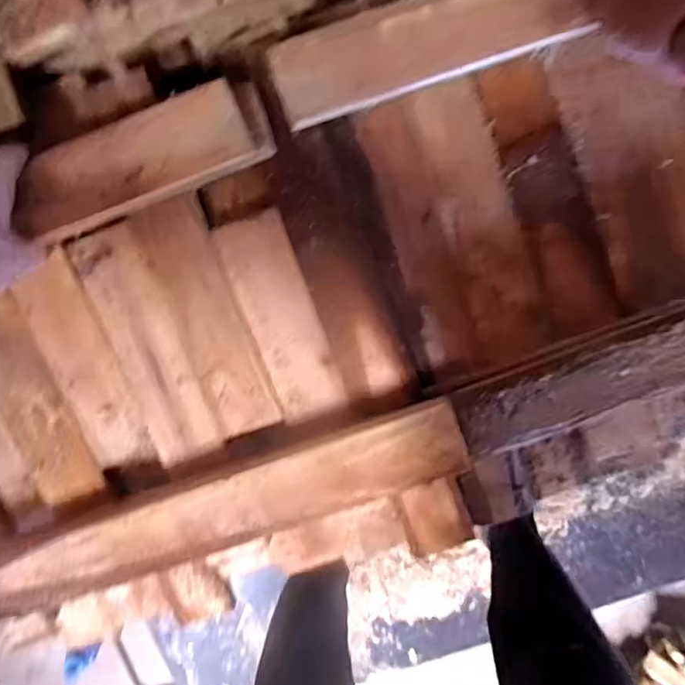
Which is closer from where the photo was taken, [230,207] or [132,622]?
[230,207]

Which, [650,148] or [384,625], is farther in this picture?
[384,625]

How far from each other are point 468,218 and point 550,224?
0.069 meters

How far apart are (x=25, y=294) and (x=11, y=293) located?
0.044 ft

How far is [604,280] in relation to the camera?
1.579 feet

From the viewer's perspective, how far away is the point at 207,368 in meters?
0.486

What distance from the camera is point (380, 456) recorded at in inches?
18.35

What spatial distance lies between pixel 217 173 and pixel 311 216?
90 mm

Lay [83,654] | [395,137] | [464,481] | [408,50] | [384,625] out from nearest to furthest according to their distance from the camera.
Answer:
[408,50] < [395,137] < [464,481] < [384,625] < [83,654]

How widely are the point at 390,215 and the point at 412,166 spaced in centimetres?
4.6

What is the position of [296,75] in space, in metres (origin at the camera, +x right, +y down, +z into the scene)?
(-0.037, -0.211, 0.399)

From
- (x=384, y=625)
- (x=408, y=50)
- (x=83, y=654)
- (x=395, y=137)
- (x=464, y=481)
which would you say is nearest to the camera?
(x=408, y=50)

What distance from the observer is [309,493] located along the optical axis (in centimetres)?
47.3

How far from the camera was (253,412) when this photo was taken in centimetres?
49.6

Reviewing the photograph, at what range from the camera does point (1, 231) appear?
386mm

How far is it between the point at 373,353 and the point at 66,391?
0.290m

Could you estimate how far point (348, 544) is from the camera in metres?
0.554

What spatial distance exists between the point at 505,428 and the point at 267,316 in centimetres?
22.8

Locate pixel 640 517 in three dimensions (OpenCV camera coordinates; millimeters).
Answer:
(517, 299, 1026)

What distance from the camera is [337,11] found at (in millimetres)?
426

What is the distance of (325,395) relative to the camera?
1.629 feet

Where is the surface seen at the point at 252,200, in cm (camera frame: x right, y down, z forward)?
(-8.1, -12.7, 45.8)

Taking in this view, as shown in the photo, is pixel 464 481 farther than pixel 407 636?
No
